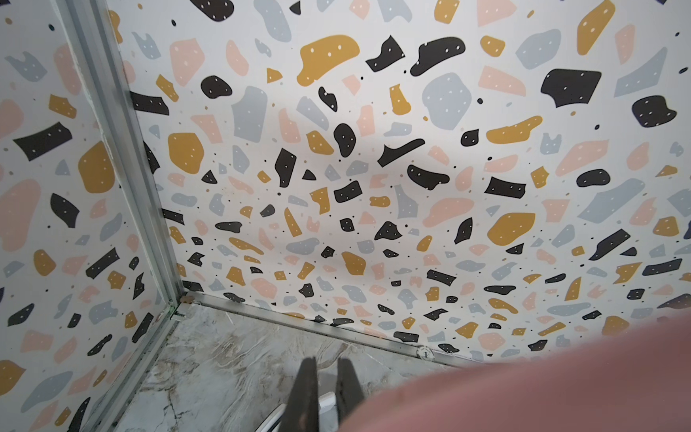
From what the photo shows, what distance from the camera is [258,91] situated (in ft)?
1.086

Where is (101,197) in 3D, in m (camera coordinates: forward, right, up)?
(0.364, -0.352, 0.026)

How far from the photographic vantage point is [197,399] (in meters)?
0.432

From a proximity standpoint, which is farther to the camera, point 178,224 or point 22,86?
point 178,224

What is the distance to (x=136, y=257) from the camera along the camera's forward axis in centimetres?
45.6

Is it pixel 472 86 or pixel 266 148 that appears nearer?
pixel 472 86

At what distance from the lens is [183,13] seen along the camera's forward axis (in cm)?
28.8

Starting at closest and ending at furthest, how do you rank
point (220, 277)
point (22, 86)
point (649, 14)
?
1. point (22, 86)
2. point (649, 14)
3. point (220, 277)

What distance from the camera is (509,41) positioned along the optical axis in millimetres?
290

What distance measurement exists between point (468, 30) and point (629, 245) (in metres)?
0.394

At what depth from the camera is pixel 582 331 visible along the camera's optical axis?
0.540 m

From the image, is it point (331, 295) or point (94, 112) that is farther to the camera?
point (331, 295)

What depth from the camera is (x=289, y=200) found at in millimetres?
423

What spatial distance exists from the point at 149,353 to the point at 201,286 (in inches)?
5.75

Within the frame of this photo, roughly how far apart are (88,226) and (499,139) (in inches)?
22.11

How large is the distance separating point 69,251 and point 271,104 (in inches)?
12.76

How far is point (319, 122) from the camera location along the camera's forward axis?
349 mm

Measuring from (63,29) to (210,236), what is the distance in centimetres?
31.0

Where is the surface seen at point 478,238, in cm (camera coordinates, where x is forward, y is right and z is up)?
(43.9, 21.1, -3.5)

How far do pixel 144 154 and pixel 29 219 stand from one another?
150mm

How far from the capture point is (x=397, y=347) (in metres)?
0.601

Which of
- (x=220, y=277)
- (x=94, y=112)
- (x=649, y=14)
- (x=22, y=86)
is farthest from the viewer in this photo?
(x=220, y=277)

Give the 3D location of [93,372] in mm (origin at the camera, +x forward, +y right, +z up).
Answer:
(407, -416, -239)
